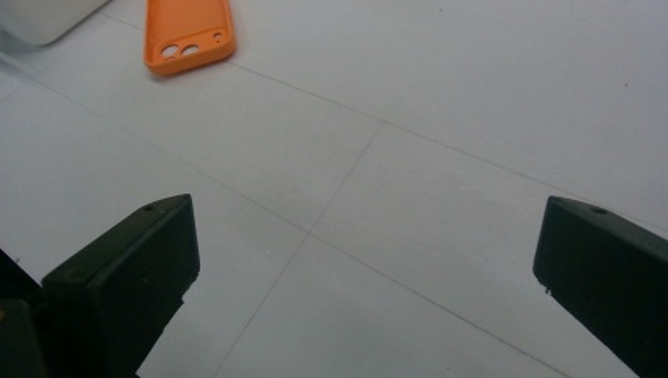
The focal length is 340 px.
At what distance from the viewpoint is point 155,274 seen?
0.235 ft

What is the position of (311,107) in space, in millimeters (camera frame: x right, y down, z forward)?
(-16, -58, 248)

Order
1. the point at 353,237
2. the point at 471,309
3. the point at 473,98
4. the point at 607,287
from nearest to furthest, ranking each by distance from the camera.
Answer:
the point at 607,287 < the point at 471,309 < the point at 353,237 < the point at 473,98

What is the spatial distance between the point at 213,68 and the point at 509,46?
9.11 inches

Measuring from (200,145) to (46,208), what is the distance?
4.47 inches

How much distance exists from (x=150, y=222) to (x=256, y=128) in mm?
179

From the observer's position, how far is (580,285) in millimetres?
79

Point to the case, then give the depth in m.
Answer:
[188, 30], 0.307 m

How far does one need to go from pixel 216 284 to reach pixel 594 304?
17.5cm

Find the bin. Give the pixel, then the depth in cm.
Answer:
[38, 16], 30.4 cm

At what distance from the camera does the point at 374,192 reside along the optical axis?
0.210 meters

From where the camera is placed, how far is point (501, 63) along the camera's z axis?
9.66 inches

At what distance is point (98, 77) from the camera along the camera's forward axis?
29.4 centimetres

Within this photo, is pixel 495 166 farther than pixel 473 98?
No

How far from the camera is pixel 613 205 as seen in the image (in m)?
0.187

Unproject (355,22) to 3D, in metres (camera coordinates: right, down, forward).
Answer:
(0.018, -0.139, 0.287)

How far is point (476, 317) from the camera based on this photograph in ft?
0.556

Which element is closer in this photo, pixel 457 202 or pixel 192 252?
pixel 192 252

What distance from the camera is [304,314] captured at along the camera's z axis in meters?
0.181
